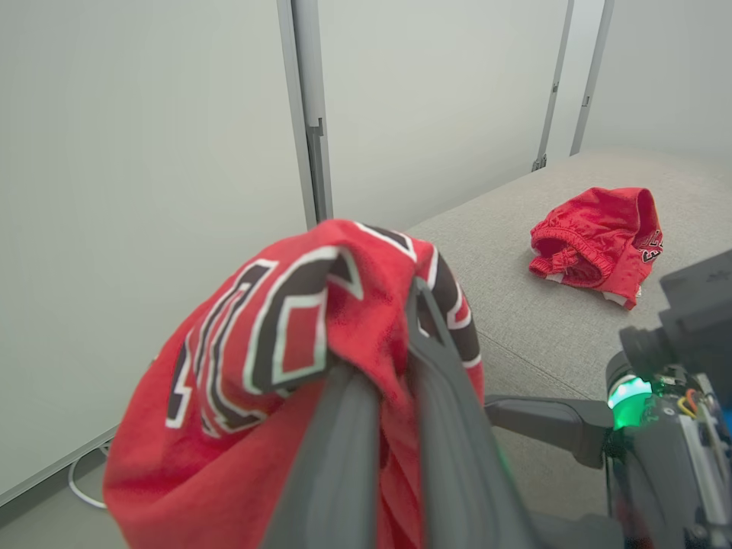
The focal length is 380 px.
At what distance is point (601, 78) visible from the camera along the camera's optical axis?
1.154m

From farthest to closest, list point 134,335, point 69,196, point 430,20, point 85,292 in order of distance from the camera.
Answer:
point 430,20 > point 134,335 > point 85,292 > point 69,196

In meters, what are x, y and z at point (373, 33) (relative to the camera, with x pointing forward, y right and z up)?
(0.708, 0.014, 0.472)

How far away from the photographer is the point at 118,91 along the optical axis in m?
0.497

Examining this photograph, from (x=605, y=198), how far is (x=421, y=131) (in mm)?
587

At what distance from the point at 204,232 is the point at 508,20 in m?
0.974

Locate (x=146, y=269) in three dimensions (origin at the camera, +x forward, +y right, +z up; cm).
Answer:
(60.9, -34.0, 0.8)

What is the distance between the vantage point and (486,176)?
1215 millimetres

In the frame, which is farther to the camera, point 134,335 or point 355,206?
point 355,206

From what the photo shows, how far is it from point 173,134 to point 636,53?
4.357ft

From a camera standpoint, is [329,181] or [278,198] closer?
[278,198]

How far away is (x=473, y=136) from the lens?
3.503 ft

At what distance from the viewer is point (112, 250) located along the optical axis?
56.7cm

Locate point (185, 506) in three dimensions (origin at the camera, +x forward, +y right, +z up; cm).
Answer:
(10.5, -4.8, -6.3)

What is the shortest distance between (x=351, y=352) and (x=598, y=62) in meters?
1.521

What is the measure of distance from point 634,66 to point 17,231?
60.71 inches

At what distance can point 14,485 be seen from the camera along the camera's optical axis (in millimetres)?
592

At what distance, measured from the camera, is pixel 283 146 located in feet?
2.245

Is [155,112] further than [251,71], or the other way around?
[251,71]

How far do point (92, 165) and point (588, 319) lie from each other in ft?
2.136

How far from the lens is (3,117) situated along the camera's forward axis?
0.435 m

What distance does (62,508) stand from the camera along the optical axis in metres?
0.633

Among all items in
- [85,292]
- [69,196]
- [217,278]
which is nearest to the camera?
[69,196]
